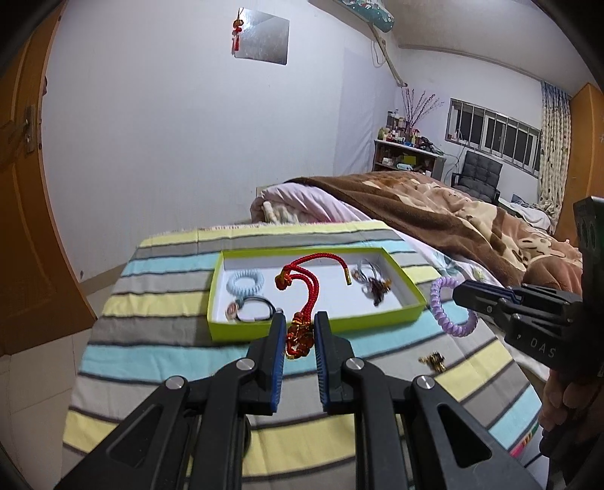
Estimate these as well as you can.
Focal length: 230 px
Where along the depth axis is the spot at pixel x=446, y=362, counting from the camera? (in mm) 226 mm
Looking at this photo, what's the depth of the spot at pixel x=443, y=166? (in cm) 204.4 cm
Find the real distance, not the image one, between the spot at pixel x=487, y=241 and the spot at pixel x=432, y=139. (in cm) 200.7 cm
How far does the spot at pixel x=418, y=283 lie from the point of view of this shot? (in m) 0.356 m
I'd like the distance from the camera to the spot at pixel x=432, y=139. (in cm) 202.9 cm
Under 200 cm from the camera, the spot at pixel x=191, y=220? yes
